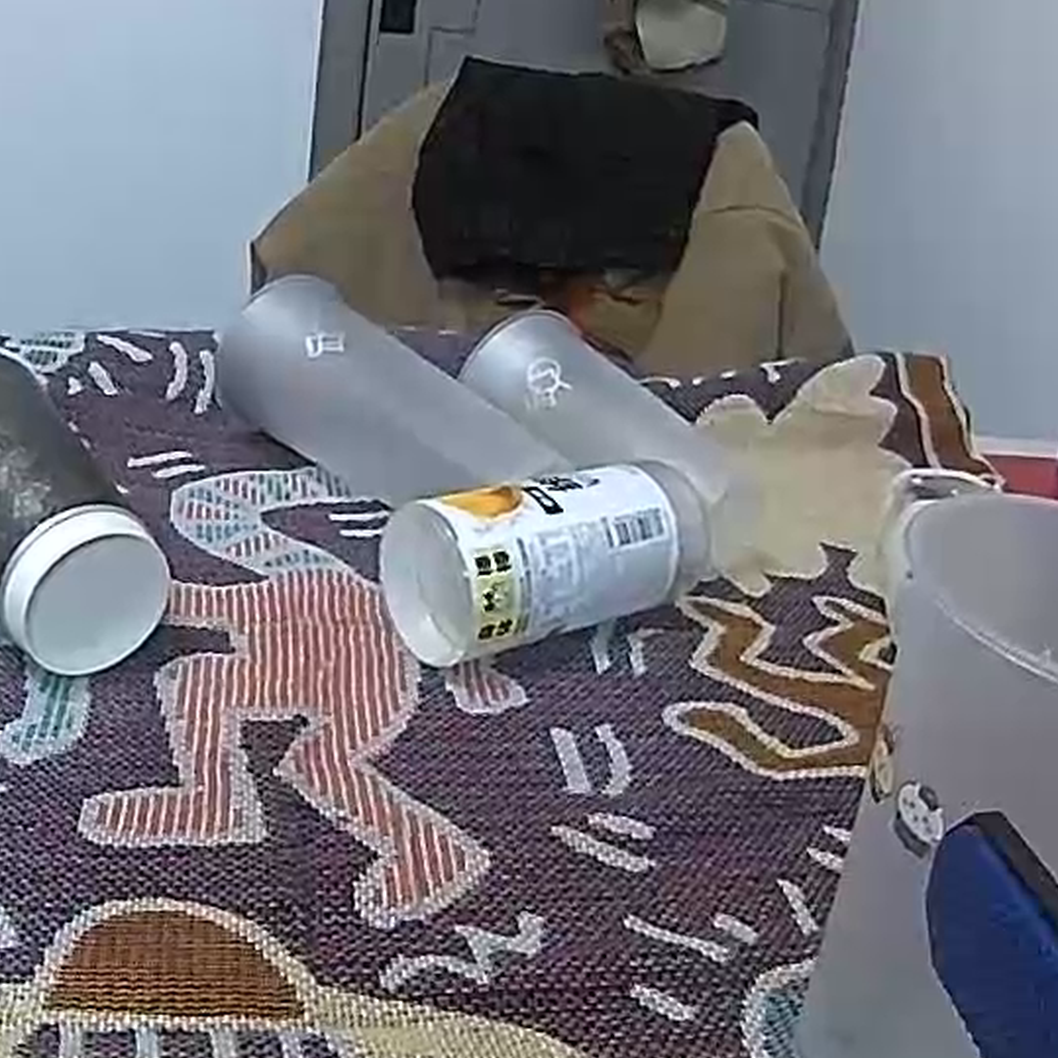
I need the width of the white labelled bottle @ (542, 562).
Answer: Around 6 centimeters across.
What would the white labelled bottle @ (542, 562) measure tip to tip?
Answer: Around 13 centimeters long.
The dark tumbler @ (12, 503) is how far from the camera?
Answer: 42 centimeters or so.
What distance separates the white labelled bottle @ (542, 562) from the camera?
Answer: Close to 45 centimeters.
